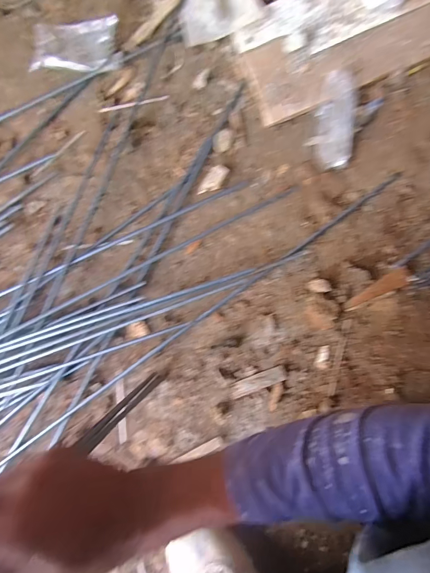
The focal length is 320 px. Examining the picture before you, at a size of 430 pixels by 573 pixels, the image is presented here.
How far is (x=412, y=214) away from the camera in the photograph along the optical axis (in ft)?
1.540

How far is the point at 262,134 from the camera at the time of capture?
0.487 meters

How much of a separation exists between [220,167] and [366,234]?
0.778ft

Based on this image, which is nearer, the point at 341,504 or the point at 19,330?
the point at 341,504

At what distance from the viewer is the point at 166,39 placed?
49.8cm

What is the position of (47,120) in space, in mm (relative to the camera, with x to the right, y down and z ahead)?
(-274, -271, 531)

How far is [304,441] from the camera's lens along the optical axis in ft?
0.788

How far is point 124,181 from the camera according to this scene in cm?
50.9

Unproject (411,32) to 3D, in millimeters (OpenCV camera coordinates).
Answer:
(279, -361, 460)

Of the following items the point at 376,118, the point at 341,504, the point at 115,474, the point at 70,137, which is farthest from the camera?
the point at 70,137

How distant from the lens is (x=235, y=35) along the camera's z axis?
0.483 meters

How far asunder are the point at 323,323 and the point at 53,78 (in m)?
0.576

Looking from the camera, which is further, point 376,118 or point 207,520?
point 376,118

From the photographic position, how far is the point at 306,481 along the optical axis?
226 mm

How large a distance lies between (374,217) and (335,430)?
343 millimetres

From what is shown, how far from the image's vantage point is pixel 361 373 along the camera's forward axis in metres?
0.465

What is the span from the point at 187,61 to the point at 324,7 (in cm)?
21.2

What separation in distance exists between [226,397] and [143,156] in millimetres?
396

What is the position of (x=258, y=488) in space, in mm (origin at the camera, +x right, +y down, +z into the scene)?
(31, 145, 233)

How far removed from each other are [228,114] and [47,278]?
0.377m

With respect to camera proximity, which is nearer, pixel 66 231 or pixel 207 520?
pixel 207 520

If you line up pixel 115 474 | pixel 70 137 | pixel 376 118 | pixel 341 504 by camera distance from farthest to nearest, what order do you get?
pixel 70 137 > pixel 376 118 > pixel 115 474 > pixel 341 504

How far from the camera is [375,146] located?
477 millimetres
